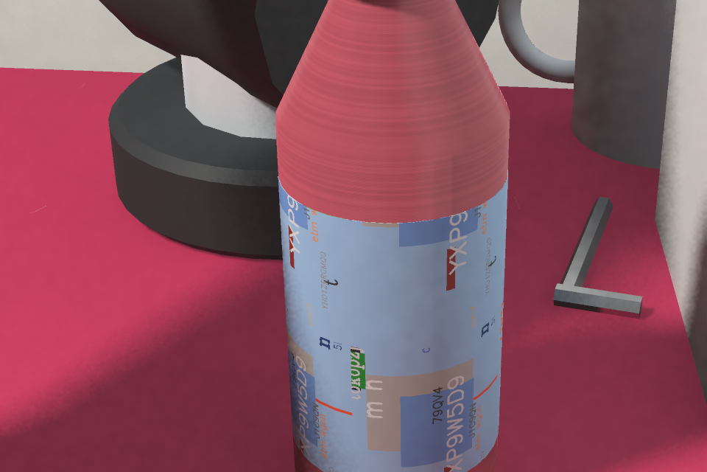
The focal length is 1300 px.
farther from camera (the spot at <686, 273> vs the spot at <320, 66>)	spot at <686, 273>
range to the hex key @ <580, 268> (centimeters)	44
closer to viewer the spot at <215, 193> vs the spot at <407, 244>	spot at <407, 244>
